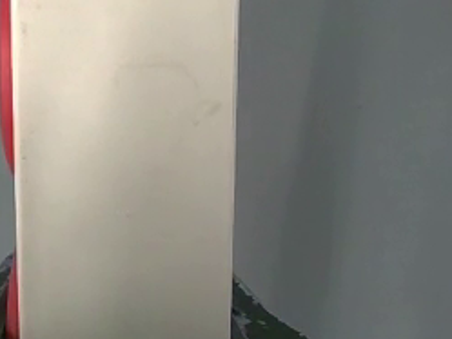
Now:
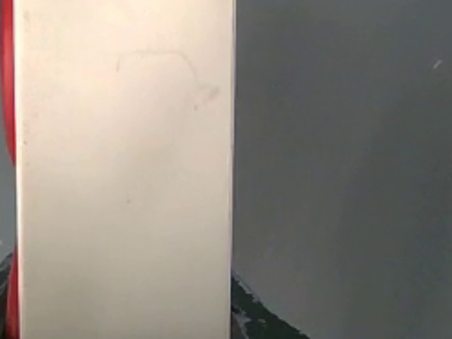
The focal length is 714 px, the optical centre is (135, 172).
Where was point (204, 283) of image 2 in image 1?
moved
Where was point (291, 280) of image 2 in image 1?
hidden
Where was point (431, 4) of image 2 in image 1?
hidden
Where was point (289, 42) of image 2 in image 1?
hidden
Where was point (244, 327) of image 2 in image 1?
on the gripper
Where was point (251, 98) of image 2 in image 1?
hidden
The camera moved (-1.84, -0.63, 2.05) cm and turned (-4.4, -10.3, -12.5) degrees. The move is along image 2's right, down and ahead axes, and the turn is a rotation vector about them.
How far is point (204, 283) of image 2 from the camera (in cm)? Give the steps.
Match in image 1: it moved, so can't triangulate
Depth by eye ≈ 9.4 cm
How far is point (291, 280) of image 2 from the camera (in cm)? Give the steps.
Match in image 1: hidden, so can't triangulate
Depth by eye ≈ 23.9 cm
